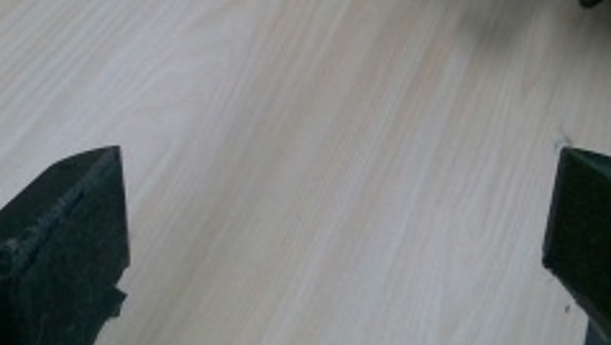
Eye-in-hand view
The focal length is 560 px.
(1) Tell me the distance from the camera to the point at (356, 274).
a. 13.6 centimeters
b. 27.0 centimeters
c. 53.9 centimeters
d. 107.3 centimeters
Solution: b.
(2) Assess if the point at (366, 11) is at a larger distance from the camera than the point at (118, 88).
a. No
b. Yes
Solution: b.
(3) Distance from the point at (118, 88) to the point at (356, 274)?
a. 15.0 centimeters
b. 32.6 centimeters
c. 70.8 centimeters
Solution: a.
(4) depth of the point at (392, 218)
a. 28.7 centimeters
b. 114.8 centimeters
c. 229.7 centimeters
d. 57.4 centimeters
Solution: a.
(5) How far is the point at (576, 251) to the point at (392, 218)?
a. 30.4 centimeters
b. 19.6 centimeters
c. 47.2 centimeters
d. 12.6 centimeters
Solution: b.
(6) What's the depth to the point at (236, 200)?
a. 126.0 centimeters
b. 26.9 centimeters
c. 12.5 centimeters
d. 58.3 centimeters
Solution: b.
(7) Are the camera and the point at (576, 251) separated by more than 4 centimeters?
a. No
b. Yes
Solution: b.
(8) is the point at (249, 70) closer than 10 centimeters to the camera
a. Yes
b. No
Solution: b.
